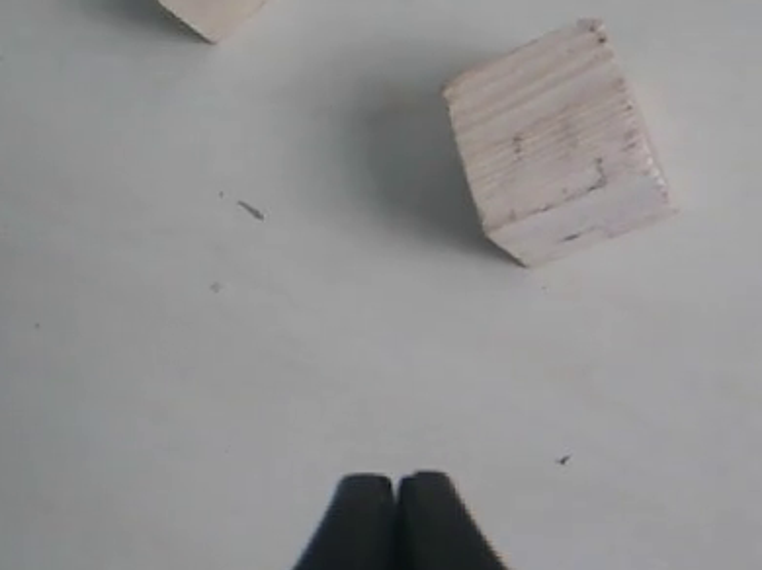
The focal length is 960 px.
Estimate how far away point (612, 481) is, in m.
0.297
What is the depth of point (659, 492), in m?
0.291
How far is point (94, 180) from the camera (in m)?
0.410
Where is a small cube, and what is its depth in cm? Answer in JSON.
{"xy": [563, 174], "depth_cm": 27.1}
